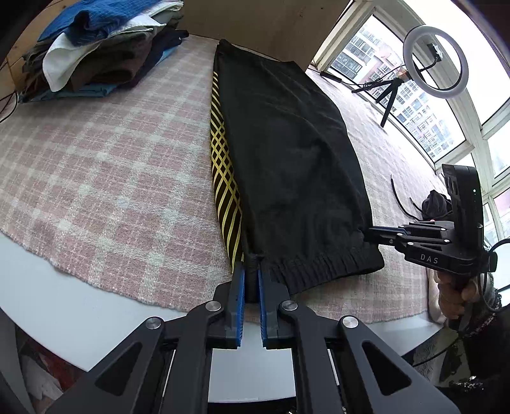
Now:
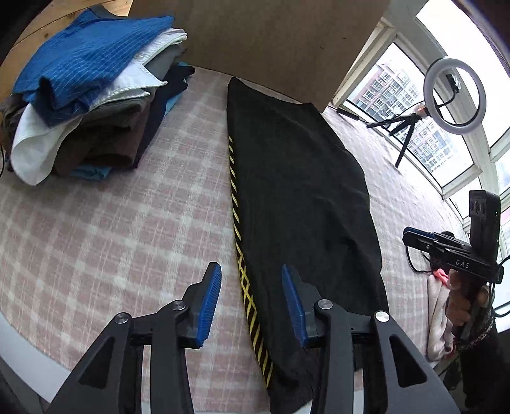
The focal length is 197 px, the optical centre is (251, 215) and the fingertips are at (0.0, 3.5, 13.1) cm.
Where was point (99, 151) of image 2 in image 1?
[108, 69]
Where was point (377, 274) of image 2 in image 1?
[359, 190]
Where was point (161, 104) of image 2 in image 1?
[159, 49]
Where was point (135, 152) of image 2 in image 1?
[136, 72]
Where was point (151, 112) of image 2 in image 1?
[152, 51]
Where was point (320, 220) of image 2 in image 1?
[294, 131]
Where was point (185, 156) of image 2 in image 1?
[175, 82]
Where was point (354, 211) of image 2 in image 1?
[330, 129]
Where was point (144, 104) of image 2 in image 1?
[148, 36]
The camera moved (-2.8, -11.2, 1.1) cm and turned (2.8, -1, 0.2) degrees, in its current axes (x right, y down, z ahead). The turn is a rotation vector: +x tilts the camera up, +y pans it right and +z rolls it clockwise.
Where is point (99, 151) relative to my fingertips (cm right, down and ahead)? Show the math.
Same point in image 1: (108, 69)
Lens distortion: too large to triangulate
Estimated depth ≈ 14.3 cm
Right of the camera ≈ -15.0 cm
Down from the camera ≈ -6.3 cm
Offset = (right, down, depth) − fingertips = (-15.0, -6.3, 14.3) − (0.0, 3.5, 13.1) = (-15.0, -9.8, 1.2) cm
If I closed now, would that point be between the fingertips? no
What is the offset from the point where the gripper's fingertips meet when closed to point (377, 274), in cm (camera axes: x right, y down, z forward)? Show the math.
Same point in image 1: (359, 190)
Lens distortion: too large to triangulate
Estimated depth ≈ 23.2 cm
Right of the camera ≈ 18.3 cm
Down from the camera ≈ 8.6 cm
Offset = (right, down, depth) − fingertips = (18.3, 8.6, 23.2) − (0.0, 3.5, 13.1) = (18.3, 5.1, 10.1) cm
If I closed now, would that point be between the fingertips? no
